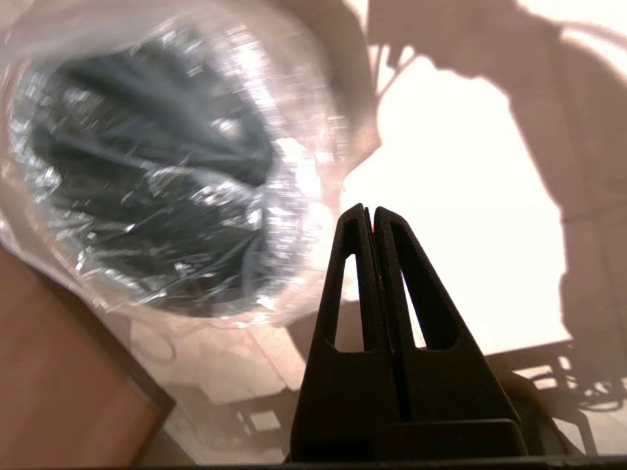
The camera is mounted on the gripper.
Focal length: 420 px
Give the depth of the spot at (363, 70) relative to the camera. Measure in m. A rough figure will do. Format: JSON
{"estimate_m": 0.53}
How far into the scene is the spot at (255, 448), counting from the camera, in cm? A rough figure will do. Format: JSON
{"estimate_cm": 102}
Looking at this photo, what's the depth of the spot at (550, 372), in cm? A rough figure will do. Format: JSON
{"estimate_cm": 69}
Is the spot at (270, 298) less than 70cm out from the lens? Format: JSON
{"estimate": true}
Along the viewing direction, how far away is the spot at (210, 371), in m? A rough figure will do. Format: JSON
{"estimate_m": 0.91}
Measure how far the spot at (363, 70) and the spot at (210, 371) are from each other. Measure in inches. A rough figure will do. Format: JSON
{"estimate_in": 27}
